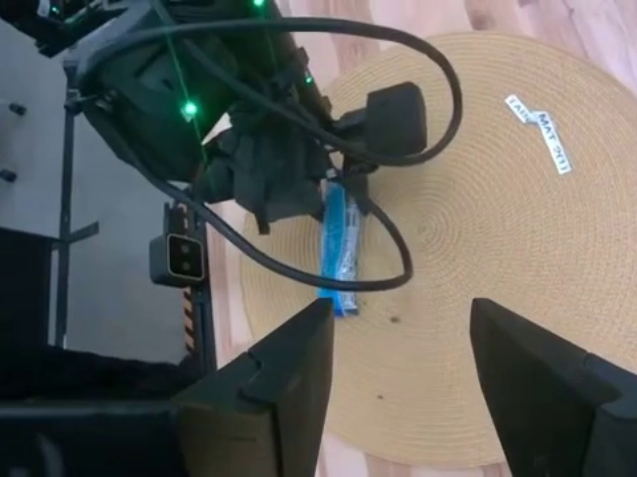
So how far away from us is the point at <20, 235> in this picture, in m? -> 1.885 metres
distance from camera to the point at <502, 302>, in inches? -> 12.4 inches
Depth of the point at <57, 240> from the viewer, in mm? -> 2020 millimetres
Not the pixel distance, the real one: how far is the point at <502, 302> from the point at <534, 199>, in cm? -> 8.5 centimetres
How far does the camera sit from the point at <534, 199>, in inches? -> 12.6 inches
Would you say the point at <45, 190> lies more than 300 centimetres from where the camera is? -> nope
